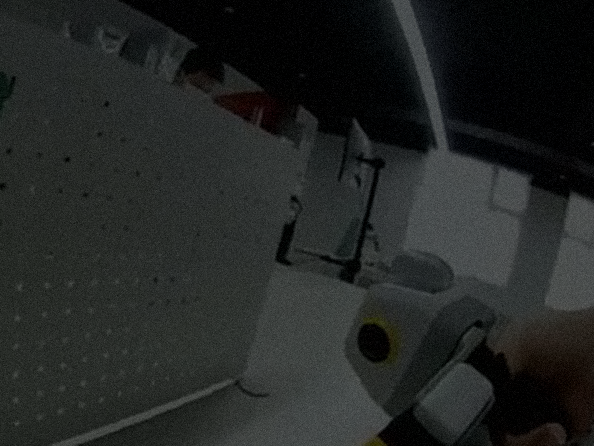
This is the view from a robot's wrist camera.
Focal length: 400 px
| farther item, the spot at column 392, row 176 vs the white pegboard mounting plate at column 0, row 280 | The spot at column 392, row 176 |
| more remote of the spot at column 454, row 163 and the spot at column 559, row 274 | The spot at column 454, row 163 |
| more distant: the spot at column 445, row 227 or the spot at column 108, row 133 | The spot at column 445, row 227 |
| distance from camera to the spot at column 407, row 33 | 2.77 m |
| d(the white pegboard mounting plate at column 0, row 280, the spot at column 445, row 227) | 5.23 m |
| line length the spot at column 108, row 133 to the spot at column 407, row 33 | 3.02 m |
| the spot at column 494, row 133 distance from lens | 4.46 m |
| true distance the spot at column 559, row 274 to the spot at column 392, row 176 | 2.63 m |
